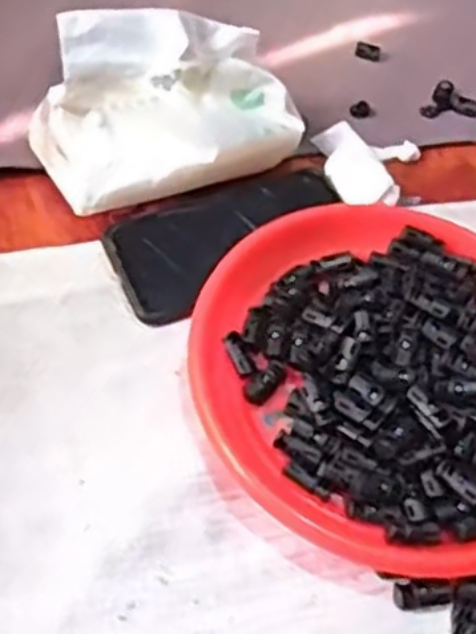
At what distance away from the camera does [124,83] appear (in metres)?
0.534

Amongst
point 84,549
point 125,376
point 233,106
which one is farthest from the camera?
point 233,106

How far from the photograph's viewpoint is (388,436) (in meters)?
0.468

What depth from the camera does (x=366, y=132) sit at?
0.636 metres

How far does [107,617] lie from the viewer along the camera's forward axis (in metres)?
0.424

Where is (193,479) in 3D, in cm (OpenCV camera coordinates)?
(-2.3, 8.4, 46.4)

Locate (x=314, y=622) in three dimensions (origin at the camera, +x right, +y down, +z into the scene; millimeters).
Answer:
(36, 145, 433)

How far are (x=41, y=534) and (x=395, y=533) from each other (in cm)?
17.7

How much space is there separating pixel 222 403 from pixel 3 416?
12.0cm

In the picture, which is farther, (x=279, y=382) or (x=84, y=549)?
(x=279, y=382)

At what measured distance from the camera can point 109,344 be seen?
509 mm

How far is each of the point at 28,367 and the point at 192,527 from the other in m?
0.130

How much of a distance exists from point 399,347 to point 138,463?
0.525 feet

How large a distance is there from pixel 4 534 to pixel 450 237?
12.53 inches

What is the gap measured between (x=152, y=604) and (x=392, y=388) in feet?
0.559

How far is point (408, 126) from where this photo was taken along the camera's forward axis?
64.6 centimetres

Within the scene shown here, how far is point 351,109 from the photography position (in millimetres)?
649

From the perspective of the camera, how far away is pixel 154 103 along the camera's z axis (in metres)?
0.539

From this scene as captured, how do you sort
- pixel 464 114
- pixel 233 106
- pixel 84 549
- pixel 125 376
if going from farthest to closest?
pixel 464 114, pixel 233 106, pixel 125 376, pixel 84 549

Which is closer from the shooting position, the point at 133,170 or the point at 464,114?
the point at 133,170

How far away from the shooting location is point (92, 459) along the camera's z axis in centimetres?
46.9

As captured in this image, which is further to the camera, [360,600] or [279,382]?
[279,382]

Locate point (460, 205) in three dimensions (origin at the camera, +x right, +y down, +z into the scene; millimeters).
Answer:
(154, -78, 610)
